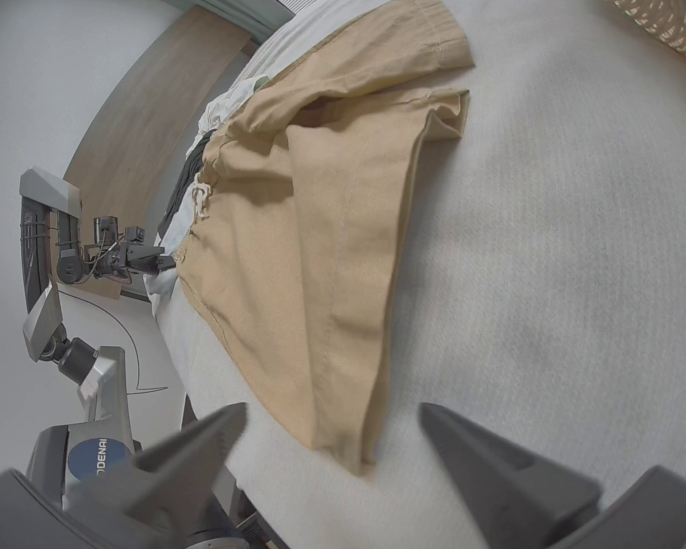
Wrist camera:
Operator: Is the spot at pixel 394,425 nearer to the point the photo was taken from than the spot at pixel 189,169?
a: Yes b: No
Robot: a
Operator: I'd like to know the distance between the spot at pixel 307,96 and the spot at pixel 189,169.
a: 27.2 in b: 13.5 in c: 19.1 in d: 38.6 in
Robot: c
Operator: What's the length of the vector from the spot at pixel 482,263 to the spot at pixel 276,431?
a: 5.8 in b: 11.2 in
Robot: a
Operator: Give me the depth of the spot at pixel 307,96.
a: 11.9 in b: 6.1 in
Robot: b
Operator: Let me know the depth of the spot at pixel 334,499.
a: 15.3 in b: 1.6 in c: 3.4 in d: 7.2 in
Robot: c
Operator: distance from camera to the spot at pixel 276,431?
a: 4.9 in b: 7.9 in c: 12.7 in d: 20.3 in
Robot: a
Operator: Depth ordering question: the spot at pixel 482,263 in front of the spot at pixel 209,88 relative to the camera?
a: No b: Yes
Robot: b
Operator: how far between the spot at pixel 334,499 and the spot at pixel 209,88
a: 26.7 in b: 55.3 in c: 6.2 in d: 12.9 in
Robot: b
